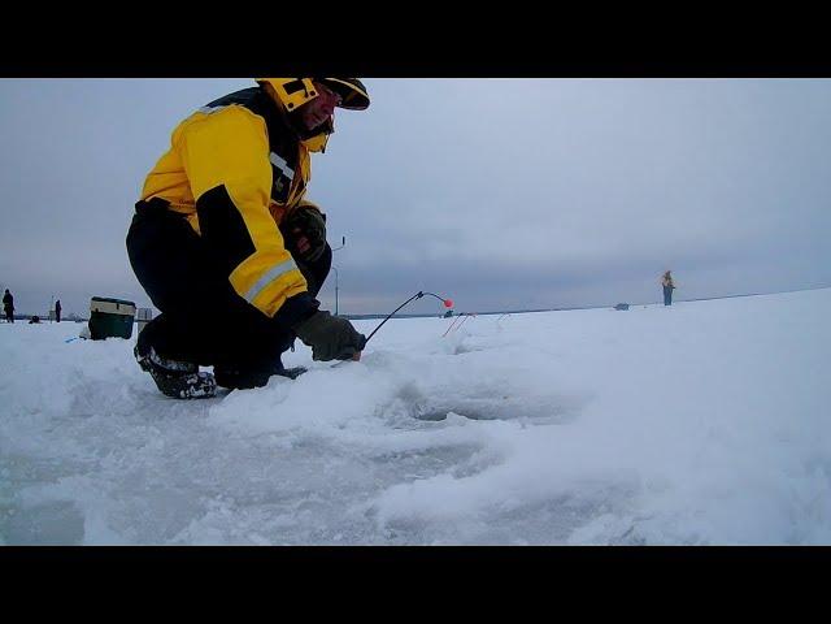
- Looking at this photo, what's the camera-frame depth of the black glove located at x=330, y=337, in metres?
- about 1.48 m
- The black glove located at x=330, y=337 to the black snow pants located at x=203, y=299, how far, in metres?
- about 0.58 m
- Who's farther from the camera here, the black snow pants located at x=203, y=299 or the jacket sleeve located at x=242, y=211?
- the black snow pants
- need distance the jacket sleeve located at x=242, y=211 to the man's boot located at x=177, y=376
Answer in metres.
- about 0.70 m
